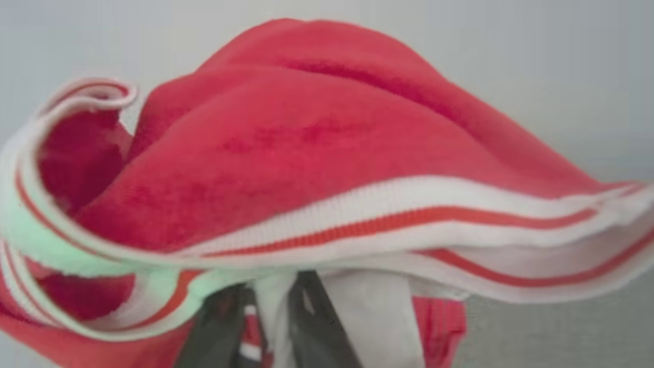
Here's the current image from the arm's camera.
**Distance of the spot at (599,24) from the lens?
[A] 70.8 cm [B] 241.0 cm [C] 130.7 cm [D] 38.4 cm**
[D] 38.4 cm

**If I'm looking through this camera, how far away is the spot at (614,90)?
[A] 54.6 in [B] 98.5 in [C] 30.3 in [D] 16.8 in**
[D] 16.8 in

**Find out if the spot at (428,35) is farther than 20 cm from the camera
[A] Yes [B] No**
[A] Yes

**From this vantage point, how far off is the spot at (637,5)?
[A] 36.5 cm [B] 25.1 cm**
[A] 36.5 cm

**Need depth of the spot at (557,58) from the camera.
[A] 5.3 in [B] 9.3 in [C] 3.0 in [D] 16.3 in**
[D] 16.3 in

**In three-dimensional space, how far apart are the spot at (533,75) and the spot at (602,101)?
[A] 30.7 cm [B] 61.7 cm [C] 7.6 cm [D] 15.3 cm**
[C] 7.6 cm

